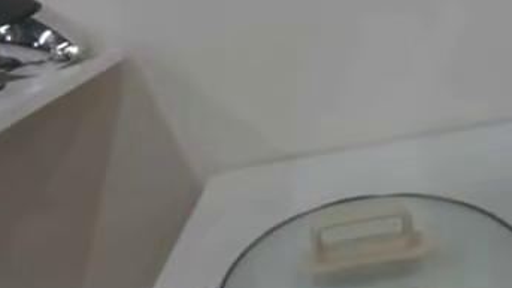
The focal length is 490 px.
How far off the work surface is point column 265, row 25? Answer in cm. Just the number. 18.9
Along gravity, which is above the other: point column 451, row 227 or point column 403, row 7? point column 403, row 7
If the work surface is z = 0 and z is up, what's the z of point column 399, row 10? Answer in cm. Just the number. 17.2
